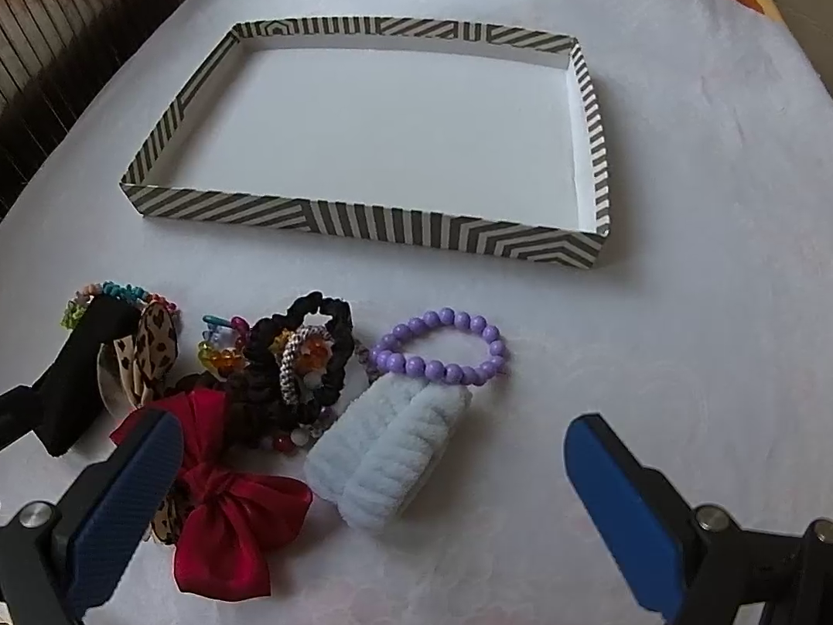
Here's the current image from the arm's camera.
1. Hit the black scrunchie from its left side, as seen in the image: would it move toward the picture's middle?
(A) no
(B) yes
B
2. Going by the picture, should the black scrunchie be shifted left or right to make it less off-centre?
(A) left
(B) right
B
